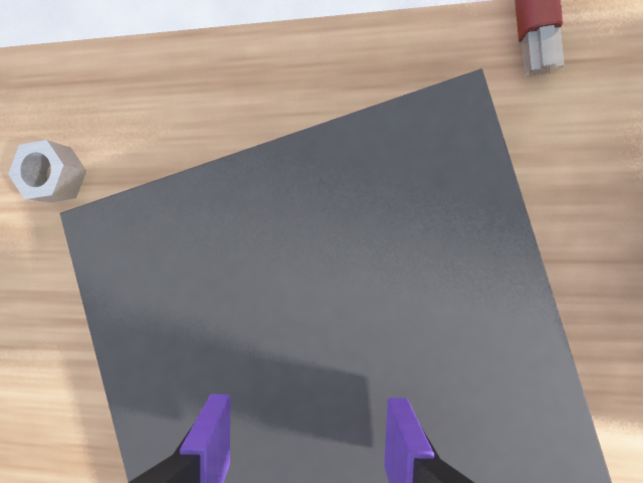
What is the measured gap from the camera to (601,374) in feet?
0.47

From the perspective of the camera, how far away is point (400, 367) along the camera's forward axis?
0.12m

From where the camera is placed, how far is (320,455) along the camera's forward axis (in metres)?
0.12

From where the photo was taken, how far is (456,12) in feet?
0.49

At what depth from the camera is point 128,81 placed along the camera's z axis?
0.569ft

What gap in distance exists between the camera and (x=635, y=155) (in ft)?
0.46

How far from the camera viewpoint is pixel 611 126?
0.14 metres

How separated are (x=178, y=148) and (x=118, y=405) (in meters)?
0.11

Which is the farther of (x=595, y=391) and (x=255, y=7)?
(x=255, y=7)

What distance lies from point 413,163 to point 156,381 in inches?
4.86

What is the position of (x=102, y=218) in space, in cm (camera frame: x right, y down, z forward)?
(-8.5, -0.9, 13.8)

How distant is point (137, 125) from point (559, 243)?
0.20 metres

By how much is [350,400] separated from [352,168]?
8.1cm

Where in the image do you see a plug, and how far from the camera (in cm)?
(540,35), 13.5 cm

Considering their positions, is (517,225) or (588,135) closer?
(517,225)

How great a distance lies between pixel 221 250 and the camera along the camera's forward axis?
0.13m

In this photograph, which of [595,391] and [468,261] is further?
[595,391]

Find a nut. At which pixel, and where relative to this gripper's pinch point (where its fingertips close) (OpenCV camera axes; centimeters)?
[37, 167], offset (-13.4, -9.6, 6.1)

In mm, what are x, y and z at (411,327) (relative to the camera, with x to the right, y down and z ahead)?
(30, 29, 121)

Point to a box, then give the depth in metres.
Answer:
[339,302], 0.125 metres
